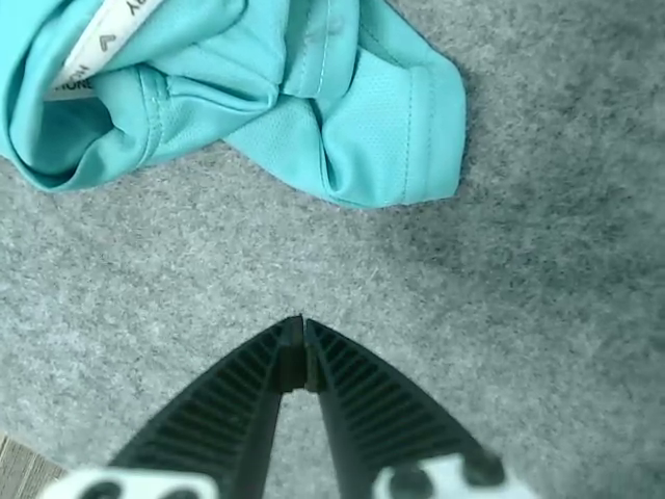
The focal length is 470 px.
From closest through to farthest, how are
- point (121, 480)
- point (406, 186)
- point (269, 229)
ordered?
1. point (121, 480)
2. point (406, 186)
3. point (269, 229)

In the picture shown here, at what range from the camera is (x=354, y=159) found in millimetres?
156

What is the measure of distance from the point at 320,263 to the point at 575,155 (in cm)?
9.8

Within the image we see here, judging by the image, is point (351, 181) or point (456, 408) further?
point (456, 408)

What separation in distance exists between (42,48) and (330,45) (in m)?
0.080

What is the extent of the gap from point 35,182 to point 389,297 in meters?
0.127

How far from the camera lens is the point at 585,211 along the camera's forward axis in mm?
166

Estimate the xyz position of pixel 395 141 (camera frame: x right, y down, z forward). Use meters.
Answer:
(0.021, -0.035, 0.151)

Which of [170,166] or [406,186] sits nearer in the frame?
[406,186]

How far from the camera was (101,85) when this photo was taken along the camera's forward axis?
0.150 m

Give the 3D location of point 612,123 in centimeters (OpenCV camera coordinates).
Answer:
(9.6, -4.3, 16.0)

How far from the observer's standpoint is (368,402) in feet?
0.320

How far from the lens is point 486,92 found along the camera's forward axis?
0.163m

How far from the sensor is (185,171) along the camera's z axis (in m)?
0.182

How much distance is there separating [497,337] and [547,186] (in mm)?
58

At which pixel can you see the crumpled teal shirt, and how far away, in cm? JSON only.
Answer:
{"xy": [260, 94], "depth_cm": 14.5}

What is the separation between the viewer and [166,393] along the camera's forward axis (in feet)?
0.654

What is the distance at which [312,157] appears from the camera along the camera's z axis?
15.7cm
